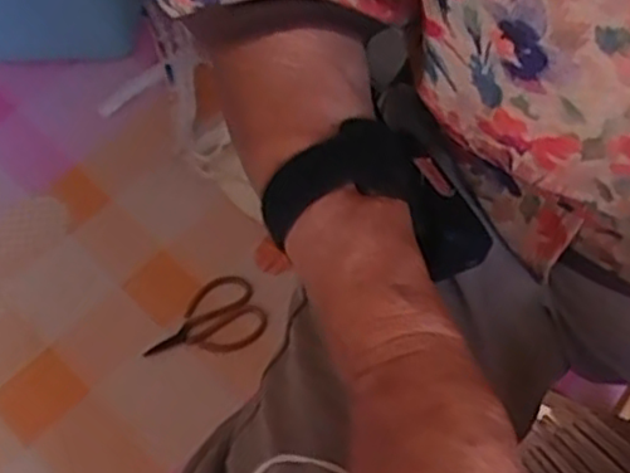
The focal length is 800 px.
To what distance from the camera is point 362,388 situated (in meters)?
0.292

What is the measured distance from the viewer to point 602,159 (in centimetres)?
30.8

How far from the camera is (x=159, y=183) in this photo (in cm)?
83.0

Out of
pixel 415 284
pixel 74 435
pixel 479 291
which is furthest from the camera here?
pixel 74 435

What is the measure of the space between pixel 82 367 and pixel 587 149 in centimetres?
57.7

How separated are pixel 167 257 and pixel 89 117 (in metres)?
0.183

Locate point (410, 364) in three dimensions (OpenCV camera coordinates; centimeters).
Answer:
(3.3, 4.4, 28.0)

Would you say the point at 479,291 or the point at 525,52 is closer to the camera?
the point at 525,52

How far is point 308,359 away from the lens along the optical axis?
377 millimetres

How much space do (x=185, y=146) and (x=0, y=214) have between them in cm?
20.3

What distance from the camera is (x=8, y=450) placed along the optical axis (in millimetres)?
730

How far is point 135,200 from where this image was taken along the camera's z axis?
0.822 meters

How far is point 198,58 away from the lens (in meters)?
0.862

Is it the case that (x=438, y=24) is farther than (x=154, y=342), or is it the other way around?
(x=154, y=342)

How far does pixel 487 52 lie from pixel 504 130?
3.8cm

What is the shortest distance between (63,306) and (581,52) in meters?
0.644

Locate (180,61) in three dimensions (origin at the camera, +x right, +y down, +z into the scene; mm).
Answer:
(-144, -187, 864)

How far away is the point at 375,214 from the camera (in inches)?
12.22

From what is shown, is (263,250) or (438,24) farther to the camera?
(263,250)

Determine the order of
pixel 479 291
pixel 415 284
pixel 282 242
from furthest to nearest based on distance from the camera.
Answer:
pixel 479 291 → pixel 282 242 → pixel 415 284

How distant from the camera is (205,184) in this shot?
0.819 m

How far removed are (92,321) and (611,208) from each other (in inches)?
22.75

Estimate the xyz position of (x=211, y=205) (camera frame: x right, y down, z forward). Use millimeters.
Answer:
(-105, -31, 815)
